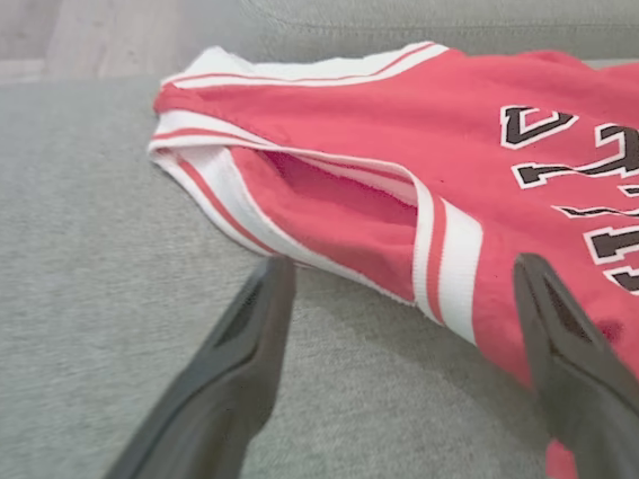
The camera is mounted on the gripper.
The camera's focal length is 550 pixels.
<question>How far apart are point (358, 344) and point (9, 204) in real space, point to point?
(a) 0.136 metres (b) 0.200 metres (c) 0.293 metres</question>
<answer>(a)</answer>
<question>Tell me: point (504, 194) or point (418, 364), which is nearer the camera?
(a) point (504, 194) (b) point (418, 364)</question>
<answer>(b)</answer>
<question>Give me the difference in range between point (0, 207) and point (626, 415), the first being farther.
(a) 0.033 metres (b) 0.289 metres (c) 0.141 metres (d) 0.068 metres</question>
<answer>(c)</answer>
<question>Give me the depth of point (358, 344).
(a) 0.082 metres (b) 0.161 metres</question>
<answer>(b)</answer>
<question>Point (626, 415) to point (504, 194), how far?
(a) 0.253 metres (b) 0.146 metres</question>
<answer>(b)</answer>
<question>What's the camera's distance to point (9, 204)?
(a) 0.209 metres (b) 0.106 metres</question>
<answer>(a)</answer>
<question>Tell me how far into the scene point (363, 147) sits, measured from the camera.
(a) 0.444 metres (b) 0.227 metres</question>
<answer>(b)</answer>
